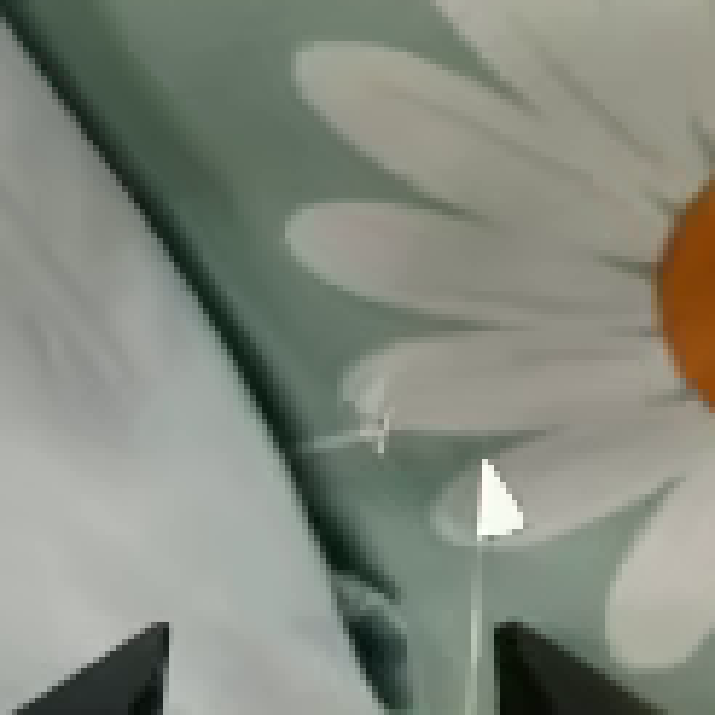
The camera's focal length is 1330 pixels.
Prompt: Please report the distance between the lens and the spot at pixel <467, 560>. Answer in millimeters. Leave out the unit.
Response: 201

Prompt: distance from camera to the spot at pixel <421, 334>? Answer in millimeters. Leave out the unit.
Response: 178

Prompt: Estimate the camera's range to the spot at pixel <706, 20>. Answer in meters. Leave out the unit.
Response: 0.140

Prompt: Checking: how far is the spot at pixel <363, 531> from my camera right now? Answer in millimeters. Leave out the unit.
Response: 206

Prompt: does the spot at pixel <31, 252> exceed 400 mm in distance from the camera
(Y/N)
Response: N

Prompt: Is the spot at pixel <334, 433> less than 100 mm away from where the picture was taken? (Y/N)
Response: N

